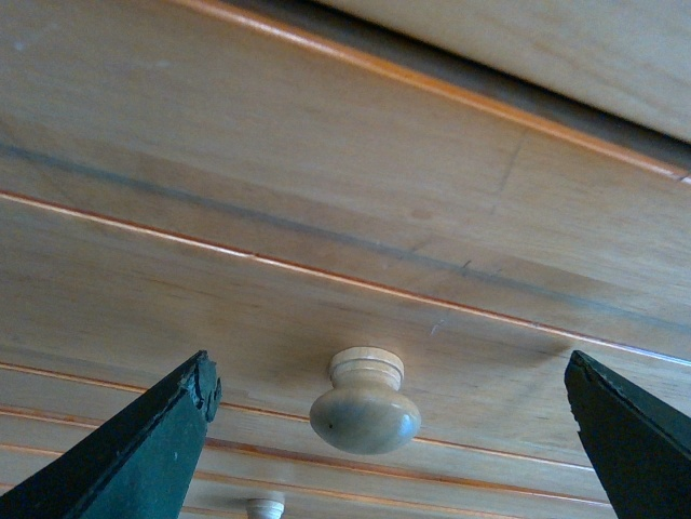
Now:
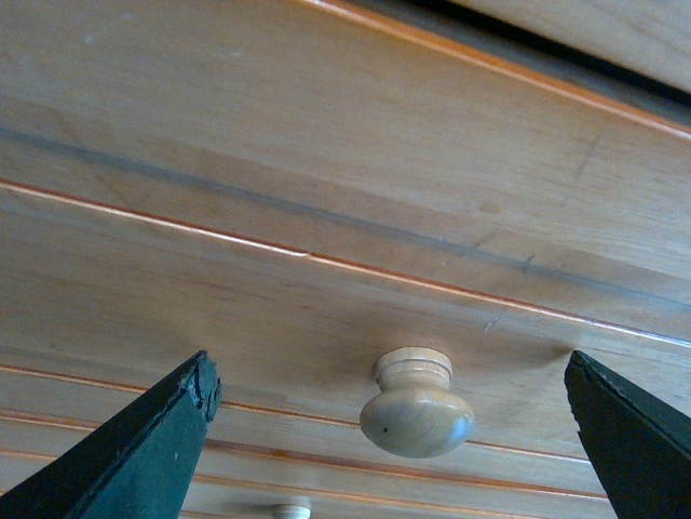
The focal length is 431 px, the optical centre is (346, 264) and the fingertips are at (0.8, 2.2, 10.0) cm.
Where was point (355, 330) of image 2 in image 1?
[306, 329]
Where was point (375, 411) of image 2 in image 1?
[321, 408]
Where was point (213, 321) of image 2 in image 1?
[170, 318]
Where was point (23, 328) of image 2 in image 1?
out of view
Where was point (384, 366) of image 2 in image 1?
[336, 365]
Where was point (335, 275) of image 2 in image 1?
[280, 275]
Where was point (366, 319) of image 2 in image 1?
[316, 319]
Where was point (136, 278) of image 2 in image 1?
[91, 275]
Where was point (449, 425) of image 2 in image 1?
[392, 423]
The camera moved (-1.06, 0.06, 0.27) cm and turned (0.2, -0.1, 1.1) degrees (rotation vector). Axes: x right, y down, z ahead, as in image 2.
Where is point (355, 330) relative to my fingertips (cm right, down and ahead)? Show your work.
In image 1: (306, 329)
Lens distortion: small
Corrected for the turn = (306, 329) rotated by (-0.2, 0.1, -1.1) degrees = (308, 331)
Parallax in x = 308 - 355 = -47 px
Pixels from centre = 308 - 346 = -38 px
Depth = (focal length × move right - pixels from centre × move ahead) / parallax = (431 × (-1.06) - (-38) × 0.27) / (-47) = (-456.86 - (-10.26)) / (-47) = -446.6 / (-47) = 9.5 cm
Right of the camera = (x - centre x) × depth / focal length = (355 - 346) × 9.5 / 431 = 0.2 cm
Down from the camera = (y - centre y) × depth / focal length = (330 - 264) × 9.5 / 431 = 1.5 cm
Offset = (right, down, depth) - fingertips = (0.2, 1.5, 9.5) - (0.8, 2.2, 10.0) = (-0.6, -0.7, -0.5) cm
Between the fingers? yes
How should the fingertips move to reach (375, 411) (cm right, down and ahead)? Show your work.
In image 1: (321, 408)
Lens distortion: small
Corrected for the turn = (321, 408) rotated by (-0.2, 0.1, -1.1) degrees = (325, 410)
Parallax in x = 325 - 375 = -50 px
Pixels from centre = 325 - 346 = -21 px
Depth = (focal length × move right - pixels from centre × move ahead) / parallax = (431 × (-1.06) - (-21) × 0.27) / (-50) = (-456.86 - (-5.67)) / (-50) = -451.19 / (-50) = 9.0 cm
Right of the camera = (x - centre x) × depth / focal length = (375 - 346) × 9.0 / 431 = 0.6 cm
Down from the camera = (y - centre y) × depth / focal length = (411 - 264) × 9.0 / 431 = 3.1 cm
Offset = (right, down, depth) - fingertips = (0.6, 3.1, 9.0) - (0.8, 2.2, 10.0) = (-0.2, 0.9, -1.0) cm
Between the fingers? yes
